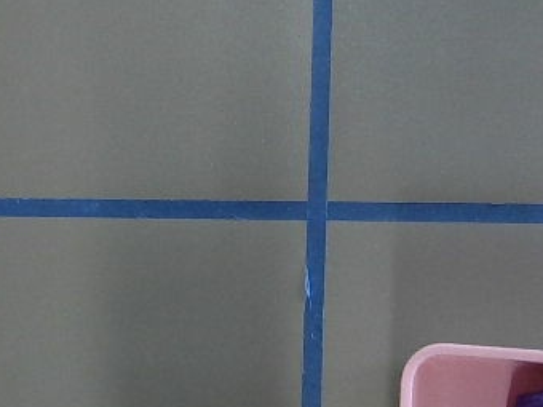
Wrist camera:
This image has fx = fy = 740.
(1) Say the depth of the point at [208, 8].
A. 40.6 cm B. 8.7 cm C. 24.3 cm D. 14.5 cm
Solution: A. 40.6 cm
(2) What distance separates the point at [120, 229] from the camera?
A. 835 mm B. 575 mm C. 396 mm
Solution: C. 396 mm
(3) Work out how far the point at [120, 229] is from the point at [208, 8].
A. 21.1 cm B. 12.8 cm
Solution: B. 12.8 cm
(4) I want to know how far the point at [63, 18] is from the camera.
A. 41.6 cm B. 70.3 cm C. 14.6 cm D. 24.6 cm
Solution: A. 41.6 cm
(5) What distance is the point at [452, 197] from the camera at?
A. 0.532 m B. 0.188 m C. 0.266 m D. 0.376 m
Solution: D. 0.376 m
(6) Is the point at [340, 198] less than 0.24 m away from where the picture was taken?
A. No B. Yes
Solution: A. No
